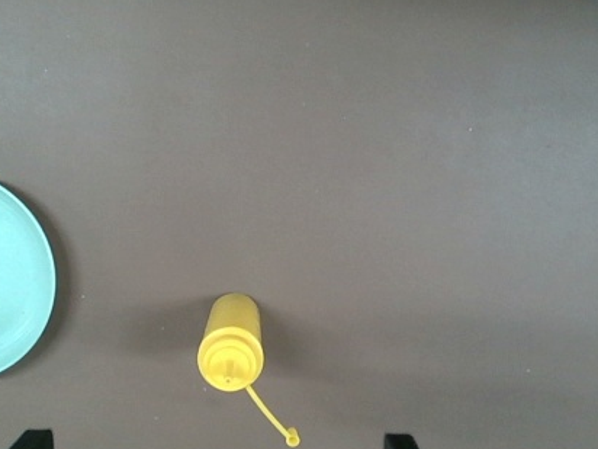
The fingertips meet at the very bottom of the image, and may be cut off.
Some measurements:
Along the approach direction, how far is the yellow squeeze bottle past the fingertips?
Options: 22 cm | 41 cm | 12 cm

22 cm

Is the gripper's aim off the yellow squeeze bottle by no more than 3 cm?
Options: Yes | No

No

